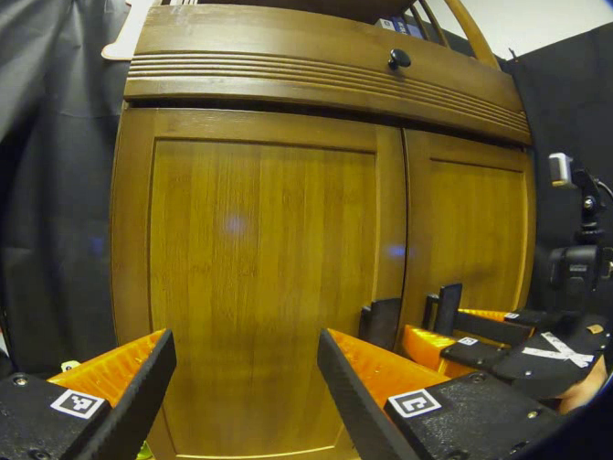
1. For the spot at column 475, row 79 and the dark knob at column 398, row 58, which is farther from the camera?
spot at column 475, row 79
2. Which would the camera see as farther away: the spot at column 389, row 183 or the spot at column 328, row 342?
spot at column 389, row 183
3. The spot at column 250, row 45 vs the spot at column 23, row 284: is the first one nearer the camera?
Yes.
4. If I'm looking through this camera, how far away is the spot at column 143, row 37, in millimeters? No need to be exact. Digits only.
188
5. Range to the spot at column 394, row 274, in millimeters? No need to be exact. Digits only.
269
